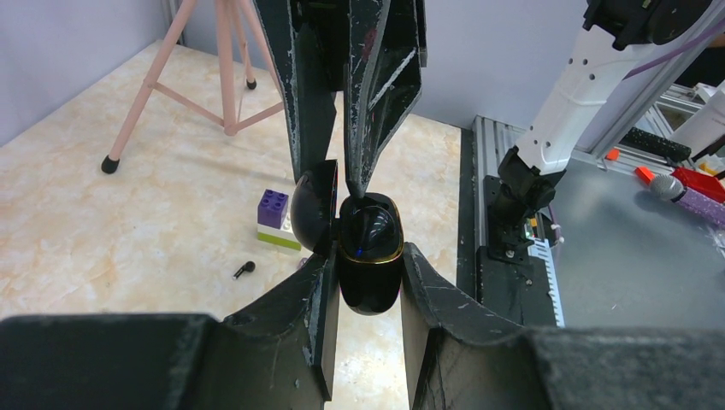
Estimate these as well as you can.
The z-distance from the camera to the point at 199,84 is 0.74 m.
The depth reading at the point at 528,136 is 0.52 m.
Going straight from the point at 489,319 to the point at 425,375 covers 0.02 m.
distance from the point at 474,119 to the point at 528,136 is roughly 0.36 m
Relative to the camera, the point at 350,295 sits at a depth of 0.13 m.
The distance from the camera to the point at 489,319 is 0.08 m.
